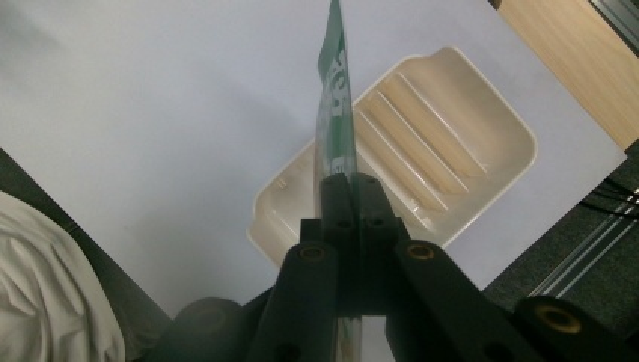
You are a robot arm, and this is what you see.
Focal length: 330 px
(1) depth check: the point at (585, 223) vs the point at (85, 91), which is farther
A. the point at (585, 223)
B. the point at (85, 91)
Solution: A
